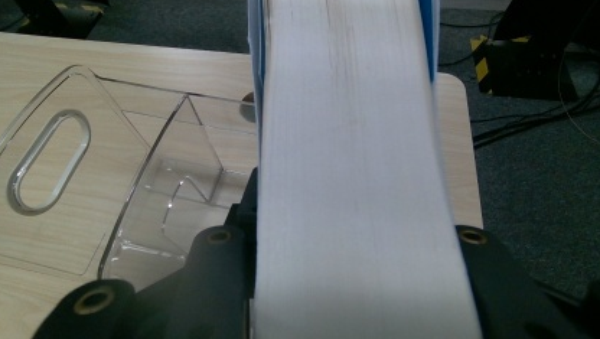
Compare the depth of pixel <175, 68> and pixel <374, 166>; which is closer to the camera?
Pixel <374, 166>
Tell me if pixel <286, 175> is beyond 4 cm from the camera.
Yep
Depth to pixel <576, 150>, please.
115.9 cm
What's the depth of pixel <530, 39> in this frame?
128.0 cm
